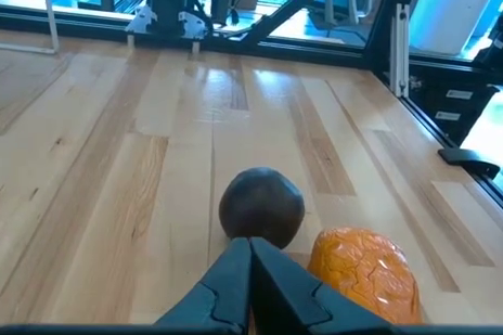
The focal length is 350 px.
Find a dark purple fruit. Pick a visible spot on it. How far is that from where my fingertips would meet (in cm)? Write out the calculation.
Where the fingertips would meet: pixel (253, 254), depth ≈ 11.0 cm
Dark purple fruit: pixel (260, 205), depth ≈ 22.0 cm
Forward = object depth − fingertip depth = 22.0 − 11.0 = 11.0 cm
Right of the fingertips ≈ 1.4 cm
Down from the fingertips ≈ -1.1 cm
Distance = √(forward² + right² + down²) = √(11.0² + 1.4² + (-1.1)²) = 11.1 cm
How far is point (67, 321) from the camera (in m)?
0.193
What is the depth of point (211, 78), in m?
0.500
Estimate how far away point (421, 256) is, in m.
0.265
